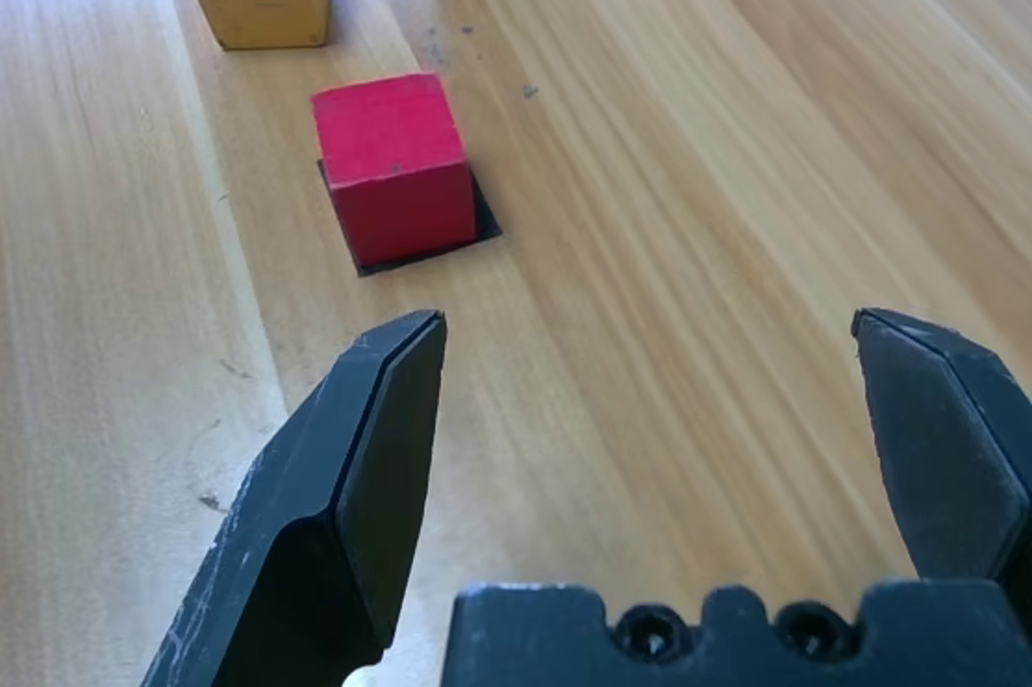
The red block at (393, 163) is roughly 4.0cm across.
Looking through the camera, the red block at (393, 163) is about 21.0cm away.
